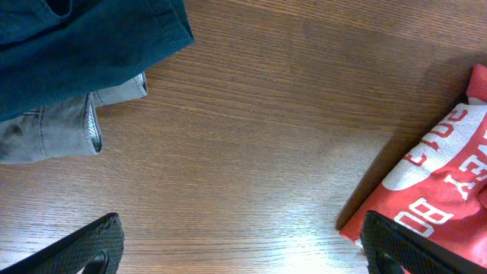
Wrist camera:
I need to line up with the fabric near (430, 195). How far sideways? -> Right: 20.5 centimeters.
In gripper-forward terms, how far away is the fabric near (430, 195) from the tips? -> 14.3 centimeters.
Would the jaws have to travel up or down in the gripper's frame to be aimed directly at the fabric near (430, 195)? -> Down.
